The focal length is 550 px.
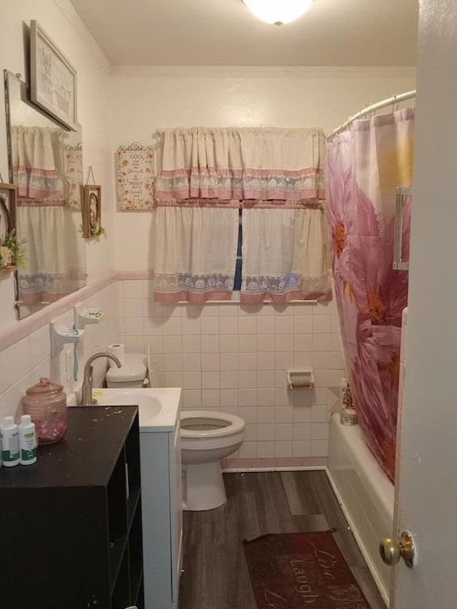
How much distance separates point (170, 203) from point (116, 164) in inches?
16.0

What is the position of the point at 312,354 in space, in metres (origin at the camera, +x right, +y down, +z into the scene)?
(0.53, 0.32, 3.50)

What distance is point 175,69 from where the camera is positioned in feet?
10.6

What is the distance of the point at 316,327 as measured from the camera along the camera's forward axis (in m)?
3.48

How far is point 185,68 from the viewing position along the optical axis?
10.6 feet

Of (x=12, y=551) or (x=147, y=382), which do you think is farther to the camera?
(x=147, y=382)

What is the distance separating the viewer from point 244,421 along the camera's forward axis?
3.31 metres

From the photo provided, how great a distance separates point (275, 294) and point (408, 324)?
7.58 ft

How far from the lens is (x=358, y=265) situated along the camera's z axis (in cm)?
248

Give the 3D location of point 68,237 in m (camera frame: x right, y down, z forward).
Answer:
(-0.65, -0.27, 2.23)

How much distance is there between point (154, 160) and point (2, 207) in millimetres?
1876

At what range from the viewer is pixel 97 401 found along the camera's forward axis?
93.4 inches

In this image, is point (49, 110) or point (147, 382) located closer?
point (49, 110)

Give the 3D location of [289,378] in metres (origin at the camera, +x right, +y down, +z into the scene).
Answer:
(0.38, 0.46, 3.47)

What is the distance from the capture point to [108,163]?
318cm

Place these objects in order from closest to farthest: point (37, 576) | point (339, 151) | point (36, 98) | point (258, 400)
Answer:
point (37, 576), point (36, 98), point (339, 151), point (258, 400)

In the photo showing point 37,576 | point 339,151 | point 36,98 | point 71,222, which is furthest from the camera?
point 339,151

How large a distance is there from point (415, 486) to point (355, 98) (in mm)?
2802

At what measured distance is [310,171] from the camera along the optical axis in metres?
3.25

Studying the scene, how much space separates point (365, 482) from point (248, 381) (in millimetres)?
1104

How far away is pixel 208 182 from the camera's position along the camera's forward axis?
10.6 feet

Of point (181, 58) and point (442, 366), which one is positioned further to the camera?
point (181, 58)

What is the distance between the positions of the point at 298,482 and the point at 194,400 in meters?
0.82
